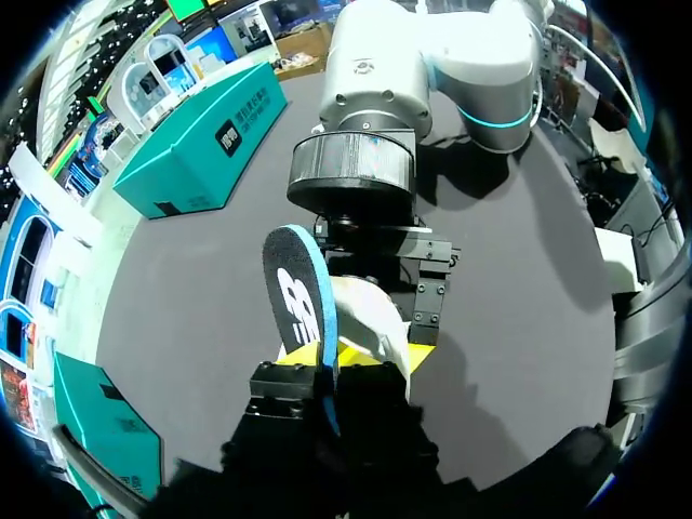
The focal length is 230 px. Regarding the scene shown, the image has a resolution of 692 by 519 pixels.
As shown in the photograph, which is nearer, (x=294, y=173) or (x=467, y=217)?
(x=294, y=173)

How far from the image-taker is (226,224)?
32.4 centimetres

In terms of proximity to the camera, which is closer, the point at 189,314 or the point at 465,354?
the point at 465,354

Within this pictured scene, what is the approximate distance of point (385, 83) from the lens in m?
0.124

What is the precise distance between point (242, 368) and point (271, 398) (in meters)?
0.182

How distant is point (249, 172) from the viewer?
0.374 metres

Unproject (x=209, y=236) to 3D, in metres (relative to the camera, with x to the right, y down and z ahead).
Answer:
(-0.206, -0.036, 0.324)

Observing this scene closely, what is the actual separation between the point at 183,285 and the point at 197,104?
0.573m

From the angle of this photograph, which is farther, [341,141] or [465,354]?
[465,354]

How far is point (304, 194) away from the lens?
0.342 ft

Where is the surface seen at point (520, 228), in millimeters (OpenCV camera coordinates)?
(225, -37, 215)

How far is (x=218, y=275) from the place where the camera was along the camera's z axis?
0.283 metres

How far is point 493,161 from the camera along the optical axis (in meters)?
0.269

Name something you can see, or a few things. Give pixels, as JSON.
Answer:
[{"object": "dark blue foam insole", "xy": [300, 292]}]

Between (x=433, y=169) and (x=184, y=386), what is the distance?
45.2cm

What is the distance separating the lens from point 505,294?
0.190 m

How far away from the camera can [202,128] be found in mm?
265

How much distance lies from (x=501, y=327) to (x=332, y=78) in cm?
27.1
